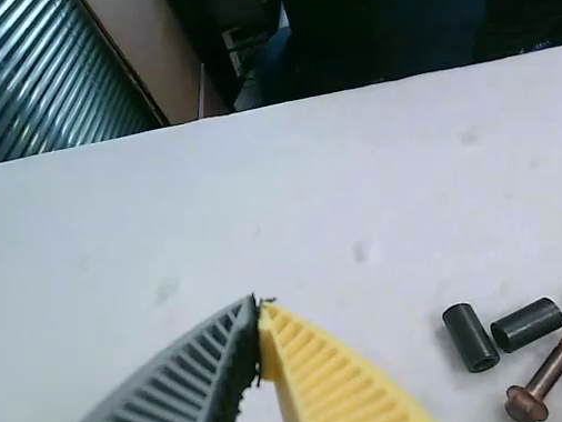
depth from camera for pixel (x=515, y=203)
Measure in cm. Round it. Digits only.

31

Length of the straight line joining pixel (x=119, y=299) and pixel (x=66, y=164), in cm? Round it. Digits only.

19

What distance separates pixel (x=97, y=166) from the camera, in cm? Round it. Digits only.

48

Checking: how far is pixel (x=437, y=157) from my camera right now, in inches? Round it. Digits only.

14

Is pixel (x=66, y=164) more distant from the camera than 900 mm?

no

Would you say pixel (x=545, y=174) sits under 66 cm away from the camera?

yes

